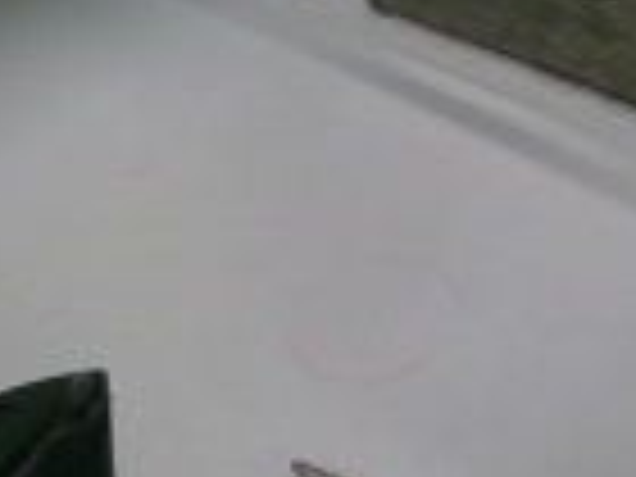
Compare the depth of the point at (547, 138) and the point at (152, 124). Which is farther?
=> Probably the point at (152, 124).
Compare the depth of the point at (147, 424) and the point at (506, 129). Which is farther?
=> Probably the point at (506, 129).
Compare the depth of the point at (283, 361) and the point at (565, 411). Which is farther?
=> Probably the point at (283, 361).
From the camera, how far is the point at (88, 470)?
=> About 8.6 cm from the camera.
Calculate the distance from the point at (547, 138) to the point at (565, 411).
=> About 9.4 cm, straight-line.
